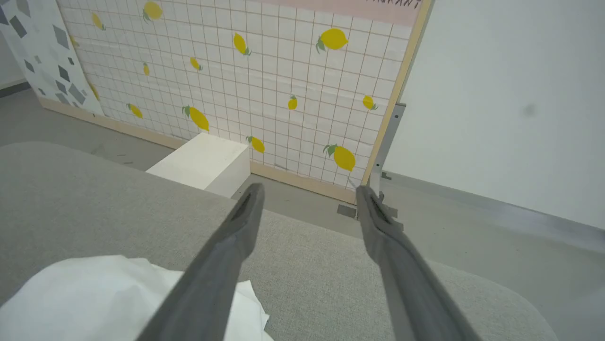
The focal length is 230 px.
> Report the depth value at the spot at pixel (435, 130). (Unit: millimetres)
Looks like 844mm.
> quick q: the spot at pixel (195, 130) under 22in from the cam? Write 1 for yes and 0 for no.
0
